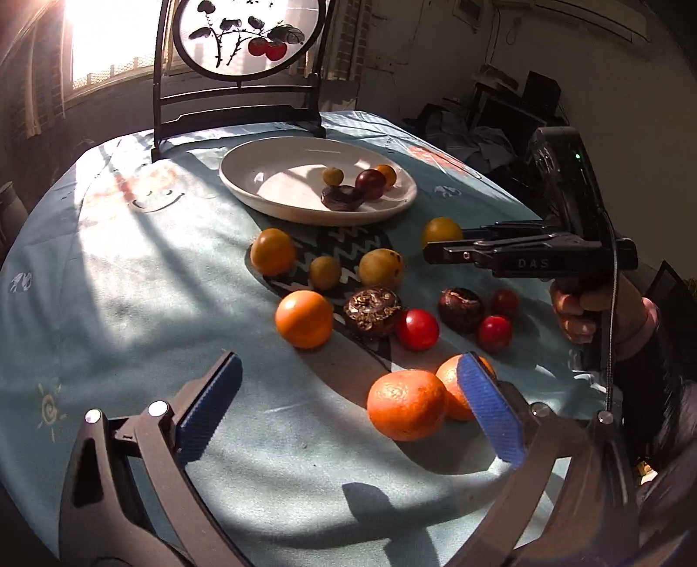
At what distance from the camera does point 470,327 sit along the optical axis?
202mm

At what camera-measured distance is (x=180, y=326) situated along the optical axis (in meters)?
0.17

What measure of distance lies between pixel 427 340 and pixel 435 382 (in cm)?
5.0

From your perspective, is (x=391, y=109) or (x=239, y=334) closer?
(x=239, y=334)

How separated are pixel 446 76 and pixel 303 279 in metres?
1.68

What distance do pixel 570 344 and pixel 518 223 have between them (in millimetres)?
149

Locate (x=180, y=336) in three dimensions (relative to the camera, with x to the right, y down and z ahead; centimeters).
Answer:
(-12.0, 4.2, 16.0)

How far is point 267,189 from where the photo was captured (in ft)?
1.00

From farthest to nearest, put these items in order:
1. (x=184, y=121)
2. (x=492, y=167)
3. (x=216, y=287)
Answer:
(x=492, y=167) → (x=184, y=121) → (x=216, y=287)

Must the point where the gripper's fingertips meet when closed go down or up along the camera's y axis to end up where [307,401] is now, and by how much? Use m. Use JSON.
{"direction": "down", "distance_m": 0.042}

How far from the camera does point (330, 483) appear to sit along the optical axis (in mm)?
113

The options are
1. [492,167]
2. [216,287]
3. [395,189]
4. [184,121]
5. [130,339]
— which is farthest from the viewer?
[492,167]

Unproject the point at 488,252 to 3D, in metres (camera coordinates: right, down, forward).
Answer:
(0.095, -0.017, 0.164)

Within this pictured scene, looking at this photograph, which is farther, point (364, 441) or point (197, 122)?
point (197, 122)

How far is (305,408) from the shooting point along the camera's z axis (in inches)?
5.79

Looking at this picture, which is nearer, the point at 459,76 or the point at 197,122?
the point at 197,122

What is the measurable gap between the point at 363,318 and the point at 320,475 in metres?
0.11

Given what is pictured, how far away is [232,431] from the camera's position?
126 mm

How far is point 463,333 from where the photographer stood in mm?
207

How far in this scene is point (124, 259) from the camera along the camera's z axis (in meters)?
0.19

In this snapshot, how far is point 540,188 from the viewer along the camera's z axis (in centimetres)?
100.3

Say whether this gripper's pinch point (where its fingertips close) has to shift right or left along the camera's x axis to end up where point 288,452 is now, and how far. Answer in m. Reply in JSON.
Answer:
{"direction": "left", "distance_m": 0.034}

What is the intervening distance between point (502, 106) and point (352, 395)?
5.718ft

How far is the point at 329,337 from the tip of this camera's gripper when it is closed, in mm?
57

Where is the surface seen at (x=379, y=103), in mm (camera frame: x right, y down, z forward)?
(162, -914, 1197)

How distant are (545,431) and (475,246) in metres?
0.15

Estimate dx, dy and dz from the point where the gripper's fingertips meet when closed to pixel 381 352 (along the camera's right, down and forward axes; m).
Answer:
(0.024, 0.019, 0.053)
